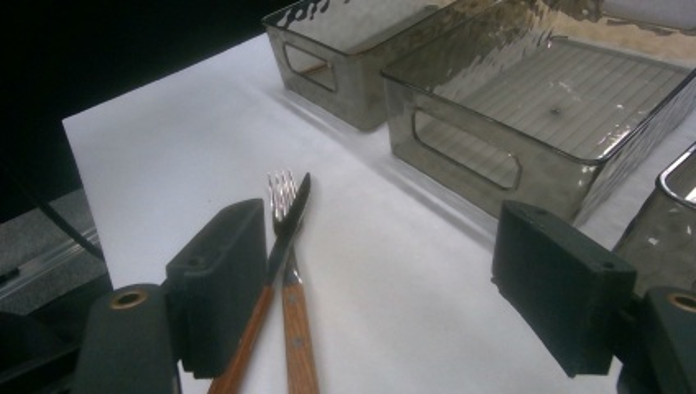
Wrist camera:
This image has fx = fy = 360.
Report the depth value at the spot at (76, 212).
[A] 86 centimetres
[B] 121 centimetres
[B] 121 centimetres
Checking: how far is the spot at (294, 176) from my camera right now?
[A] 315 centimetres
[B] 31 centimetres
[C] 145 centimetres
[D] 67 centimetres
[B] 31 centimetres
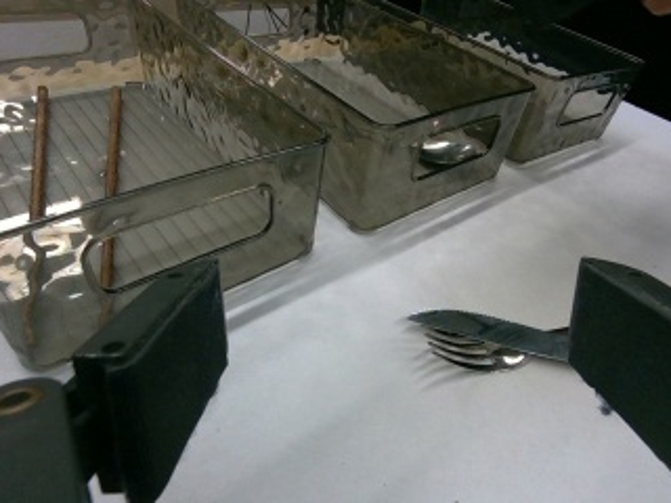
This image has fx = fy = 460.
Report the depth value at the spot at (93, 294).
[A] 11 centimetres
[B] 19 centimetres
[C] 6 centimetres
[B] 19 centimetres
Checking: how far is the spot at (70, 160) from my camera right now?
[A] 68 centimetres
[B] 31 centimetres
[B] 31 centimetres
